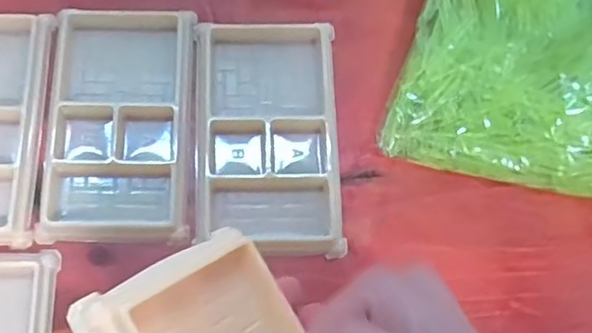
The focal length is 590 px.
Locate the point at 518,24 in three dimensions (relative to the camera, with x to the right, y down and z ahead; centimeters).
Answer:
(11.7, -7.5, 32.3)

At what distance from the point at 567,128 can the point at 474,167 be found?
0.161ft

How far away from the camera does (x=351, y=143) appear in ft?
1.099

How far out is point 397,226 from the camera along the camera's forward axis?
0.322 metres

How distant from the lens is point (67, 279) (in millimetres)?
298

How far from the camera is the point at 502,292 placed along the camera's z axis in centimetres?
31.5

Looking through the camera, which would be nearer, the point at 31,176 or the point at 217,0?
the point at 31,176

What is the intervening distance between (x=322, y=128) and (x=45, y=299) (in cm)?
17.2

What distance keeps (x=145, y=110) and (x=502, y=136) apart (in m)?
0.193

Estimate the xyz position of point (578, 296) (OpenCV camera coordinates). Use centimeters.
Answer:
(14.8, 6.9, 31.6)

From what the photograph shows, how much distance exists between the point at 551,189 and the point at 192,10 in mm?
228

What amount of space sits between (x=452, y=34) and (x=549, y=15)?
0.051 meters

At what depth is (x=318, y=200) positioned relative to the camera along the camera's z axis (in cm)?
32.2

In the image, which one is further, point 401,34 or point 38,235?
point 401,34

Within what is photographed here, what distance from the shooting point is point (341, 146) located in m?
0.334

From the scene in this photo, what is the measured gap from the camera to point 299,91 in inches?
13.43

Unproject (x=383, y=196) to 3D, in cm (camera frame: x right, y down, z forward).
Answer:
(4.8, 1.7, 32.6)

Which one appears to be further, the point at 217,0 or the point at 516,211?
the point at 217,0

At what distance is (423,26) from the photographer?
0.344 metres

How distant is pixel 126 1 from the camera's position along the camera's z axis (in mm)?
357

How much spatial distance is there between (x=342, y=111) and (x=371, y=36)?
0.053 meters
